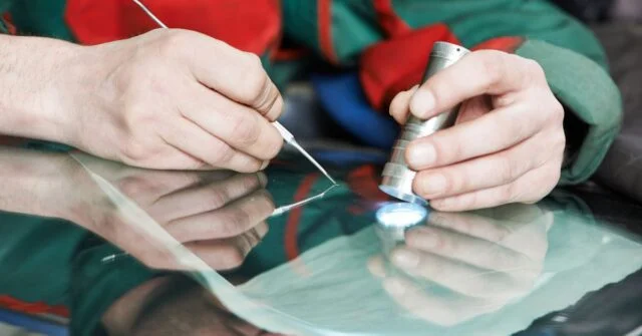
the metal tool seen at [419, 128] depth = 66 centimetres
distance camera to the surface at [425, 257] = 62 centimetres
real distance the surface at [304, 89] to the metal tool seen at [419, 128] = 32 centimetres
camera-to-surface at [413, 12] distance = 89 centimetres
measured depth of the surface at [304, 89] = 98 centimetres
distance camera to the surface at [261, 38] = 84 centimetres
